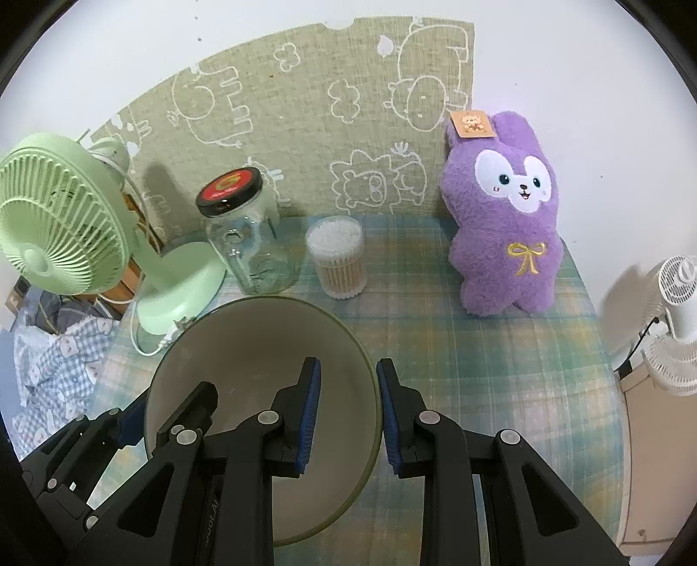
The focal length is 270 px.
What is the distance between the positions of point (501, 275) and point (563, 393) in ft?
0.459

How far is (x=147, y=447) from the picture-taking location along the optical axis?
0.093 m

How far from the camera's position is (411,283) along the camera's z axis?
11.75 inches

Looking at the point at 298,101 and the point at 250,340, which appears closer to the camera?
the point at 250,340

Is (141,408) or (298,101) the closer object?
(141,408)

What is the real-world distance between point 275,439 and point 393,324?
0.211 meters

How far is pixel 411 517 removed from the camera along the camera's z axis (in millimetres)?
158

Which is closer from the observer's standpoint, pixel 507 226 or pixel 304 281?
pixel 507 226

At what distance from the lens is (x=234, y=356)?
0.148 m

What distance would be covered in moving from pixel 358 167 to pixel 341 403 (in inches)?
11.36

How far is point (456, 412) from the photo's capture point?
207mm

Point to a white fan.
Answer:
(673, 322)

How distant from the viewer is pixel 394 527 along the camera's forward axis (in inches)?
6.10

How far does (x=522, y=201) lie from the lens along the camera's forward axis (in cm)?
19.7

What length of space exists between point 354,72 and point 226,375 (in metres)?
0.306

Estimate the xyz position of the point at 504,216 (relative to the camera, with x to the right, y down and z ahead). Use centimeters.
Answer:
(14.3, -7.5, 20.5)

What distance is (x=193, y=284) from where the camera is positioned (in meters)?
0.326

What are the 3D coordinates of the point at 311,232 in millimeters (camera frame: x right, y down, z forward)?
(-36, -66, 264)
